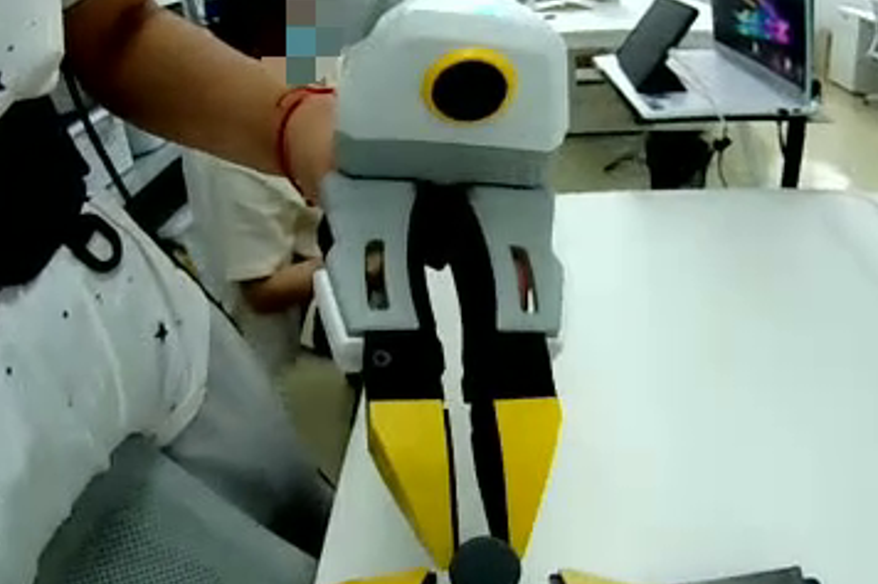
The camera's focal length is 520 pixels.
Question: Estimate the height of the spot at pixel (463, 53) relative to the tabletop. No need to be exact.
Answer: 282 mm.

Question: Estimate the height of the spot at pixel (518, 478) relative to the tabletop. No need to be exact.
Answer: 184 mm.

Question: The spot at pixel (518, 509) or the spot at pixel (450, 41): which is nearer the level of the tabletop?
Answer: The spot at pixel (518, 509).

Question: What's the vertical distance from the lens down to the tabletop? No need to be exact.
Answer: 311 mm.

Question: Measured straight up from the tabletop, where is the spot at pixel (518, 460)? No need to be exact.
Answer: 186 mm.

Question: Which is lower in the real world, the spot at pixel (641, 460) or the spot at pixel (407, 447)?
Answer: The spot at pixel (641, 460).

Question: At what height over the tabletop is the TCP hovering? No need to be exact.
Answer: 183 mm.

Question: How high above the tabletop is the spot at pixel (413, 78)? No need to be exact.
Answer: 277 mm.

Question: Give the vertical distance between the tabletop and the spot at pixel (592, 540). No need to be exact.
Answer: 0 mm.

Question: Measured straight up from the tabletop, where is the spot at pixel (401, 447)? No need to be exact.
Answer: 201 mm.

